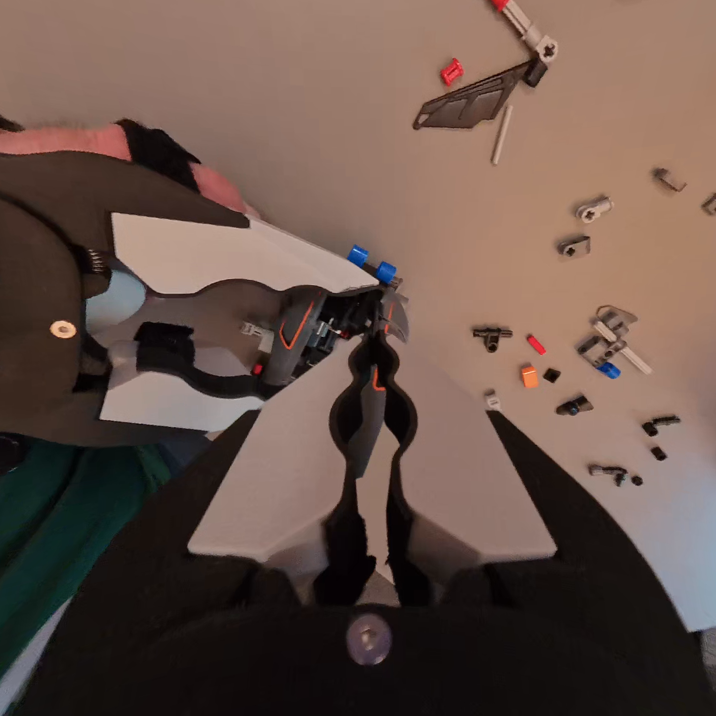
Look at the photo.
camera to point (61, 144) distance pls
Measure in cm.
13.7 cm
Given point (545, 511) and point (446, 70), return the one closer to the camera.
Point (545, 511)
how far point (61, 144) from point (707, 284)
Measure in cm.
31.2 cm
